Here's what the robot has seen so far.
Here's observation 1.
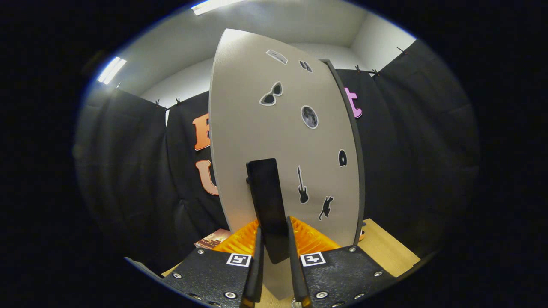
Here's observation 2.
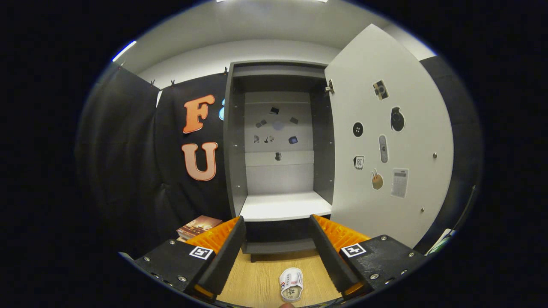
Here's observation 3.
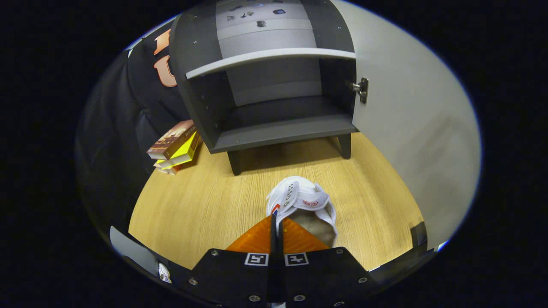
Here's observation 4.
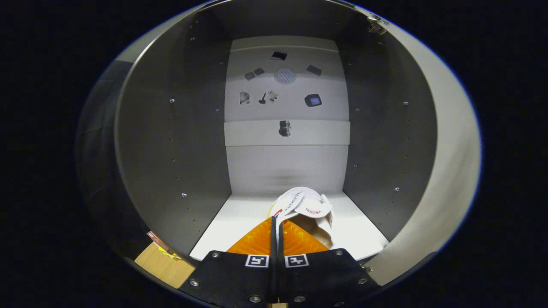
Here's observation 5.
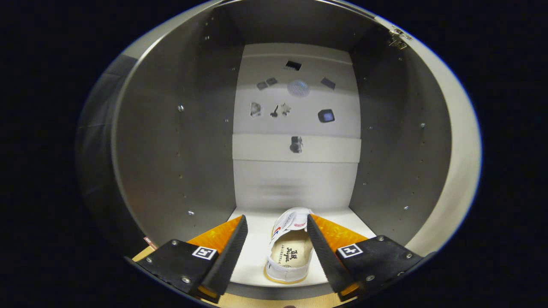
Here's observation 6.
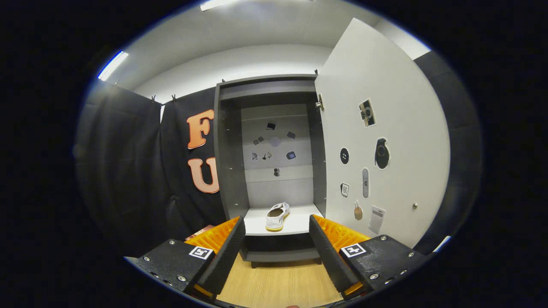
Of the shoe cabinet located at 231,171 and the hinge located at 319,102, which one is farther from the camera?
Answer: The shoe cabinet
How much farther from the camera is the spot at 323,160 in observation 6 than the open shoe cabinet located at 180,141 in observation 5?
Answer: 15.4 in
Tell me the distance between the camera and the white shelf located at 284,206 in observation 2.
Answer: Approx. 20.3 in
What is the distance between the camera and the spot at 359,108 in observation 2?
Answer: Approx. 11.6 in
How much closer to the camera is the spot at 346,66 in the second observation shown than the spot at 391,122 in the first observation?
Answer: 19.1 in
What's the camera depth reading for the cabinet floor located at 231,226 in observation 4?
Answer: Approx. 9.6 in
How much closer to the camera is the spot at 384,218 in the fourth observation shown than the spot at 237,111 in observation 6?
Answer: 17.9 in
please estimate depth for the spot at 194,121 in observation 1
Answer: Approx. 35.7 in
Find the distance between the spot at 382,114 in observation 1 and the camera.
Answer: Approx. 31.3 in
